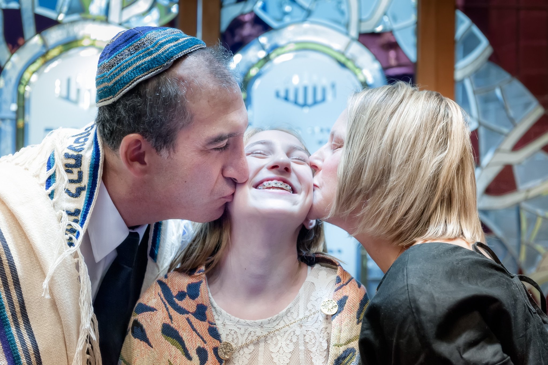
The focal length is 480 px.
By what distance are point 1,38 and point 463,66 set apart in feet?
9.31

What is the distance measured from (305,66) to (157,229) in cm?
160

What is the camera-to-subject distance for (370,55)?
2951mm

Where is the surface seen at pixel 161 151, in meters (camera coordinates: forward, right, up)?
(1.48, -0.35, 0.10)

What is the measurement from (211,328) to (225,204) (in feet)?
1.40

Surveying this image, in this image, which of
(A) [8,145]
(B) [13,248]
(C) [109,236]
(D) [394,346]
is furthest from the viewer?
(A) [8,145]

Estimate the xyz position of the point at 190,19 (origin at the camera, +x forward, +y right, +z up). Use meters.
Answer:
(2.95, -0.52, 1.00)

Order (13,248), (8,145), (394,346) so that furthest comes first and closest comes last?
1. (8,145)
2. (13,248)
3. (394,346)

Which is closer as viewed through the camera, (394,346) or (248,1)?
(394,346)

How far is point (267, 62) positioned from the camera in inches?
117

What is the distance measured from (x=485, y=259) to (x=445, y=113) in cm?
50

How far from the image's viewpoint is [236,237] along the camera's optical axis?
162 cm

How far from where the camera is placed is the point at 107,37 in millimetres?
2957

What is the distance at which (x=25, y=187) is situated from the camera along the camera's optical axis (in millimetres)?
1421

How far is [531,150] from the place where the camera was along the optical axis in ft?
9.70

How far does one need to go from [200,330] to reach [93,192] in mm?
535

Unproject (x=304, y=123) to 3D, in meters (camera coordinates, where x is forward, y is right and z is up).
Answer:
(2.91, 0.18, 0.36)

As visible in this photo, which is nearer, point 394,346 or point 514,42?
point 394,346

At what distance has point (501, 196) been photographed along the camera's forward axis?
2926 mm

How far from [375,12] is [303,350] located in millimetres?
2288

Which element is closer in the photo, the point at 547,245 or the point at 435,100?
the point at 435,100

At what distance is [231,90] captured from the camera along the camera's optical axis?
4.90 feet

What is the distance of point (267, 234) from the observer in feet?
5.00
